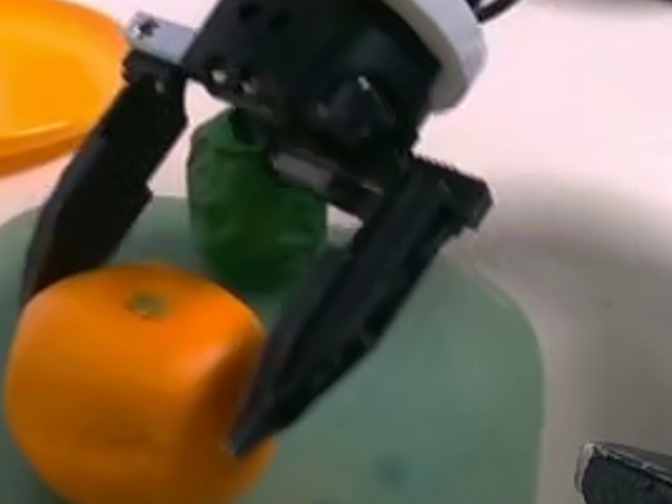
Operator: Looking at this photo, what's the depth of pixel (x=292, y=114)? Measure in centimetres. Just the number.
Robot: 25.6
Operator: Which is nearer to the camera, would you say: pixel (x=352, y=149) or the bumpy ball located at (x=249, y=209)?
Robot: pixel (x=352, y=149)
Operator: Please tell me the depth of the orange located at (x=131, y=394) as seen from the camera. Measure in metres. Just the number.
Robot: 0.222
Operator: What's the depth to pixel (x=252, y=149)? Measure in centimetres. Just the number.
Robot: 32.6
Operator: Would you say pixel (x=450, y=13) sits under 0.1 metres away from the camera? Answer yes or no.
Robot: no
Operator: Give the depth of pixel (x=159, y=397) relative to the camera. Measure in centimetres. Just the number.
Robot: 22.4
